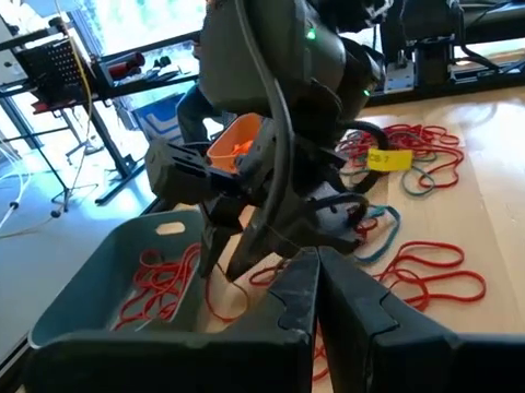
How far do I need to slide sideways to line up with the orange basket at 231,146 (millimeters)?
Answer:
93 millimeters left
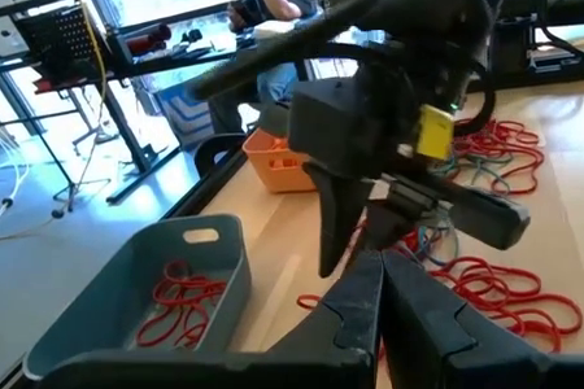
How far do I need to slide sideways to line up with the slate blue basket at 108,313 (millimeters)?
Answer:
192 millimeters left
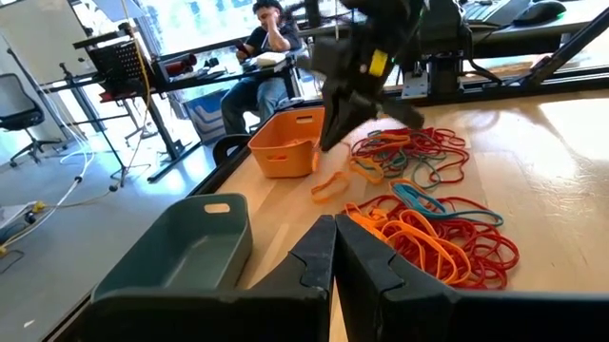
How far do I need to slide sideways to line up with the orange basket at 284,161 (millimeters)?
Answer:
46 millimeters left
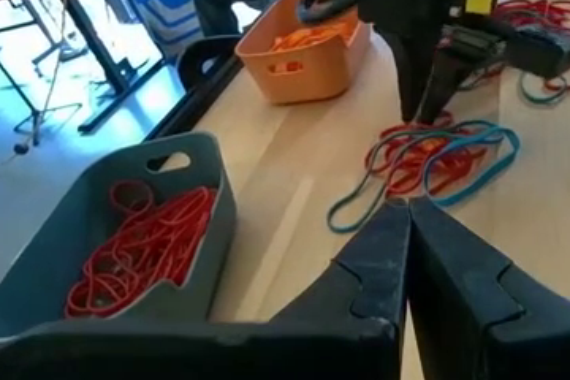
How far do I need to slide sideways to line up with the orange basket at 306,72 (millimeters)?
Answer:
60 millimeters left
